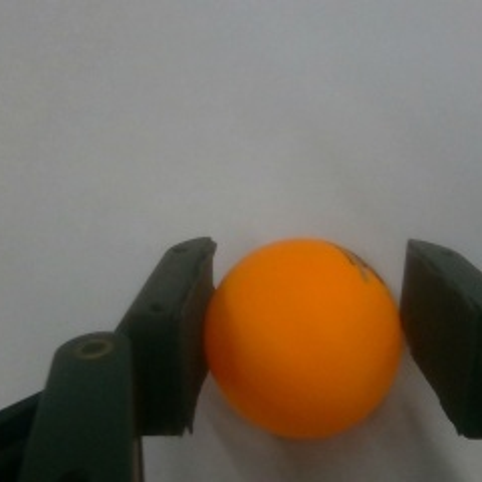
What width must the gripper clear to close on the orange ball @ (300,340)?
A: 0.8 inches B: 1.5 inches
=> B
